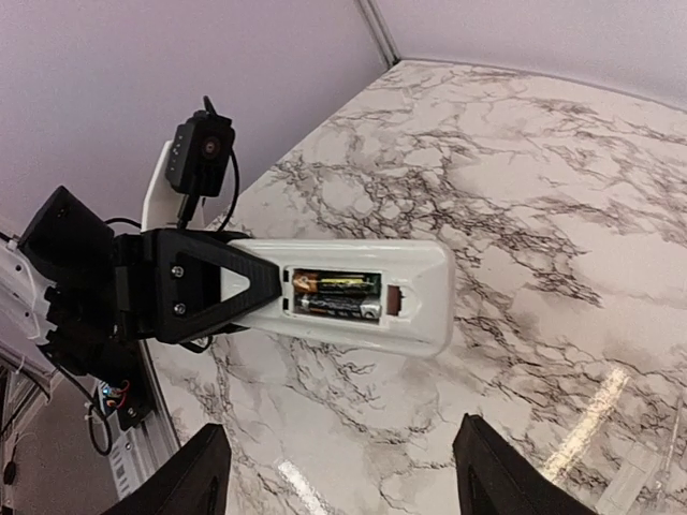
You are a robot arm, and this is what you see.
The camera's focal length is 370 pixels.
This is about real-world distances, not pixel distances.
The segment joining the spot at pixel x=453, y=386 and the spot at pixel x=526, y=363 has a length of 0.062 metres.
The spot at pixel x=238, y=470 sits 0.307 metres from the camera.
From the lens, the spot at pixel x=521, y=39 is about 0.471 metres away.
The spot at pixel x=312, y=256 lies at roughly 0.168 metres from the camera.
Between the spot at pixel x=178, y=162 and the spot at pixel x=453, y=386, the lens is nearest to the spot at pixel x=178, y=162.
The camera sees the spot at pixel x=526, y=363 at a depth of 0.257 metres.
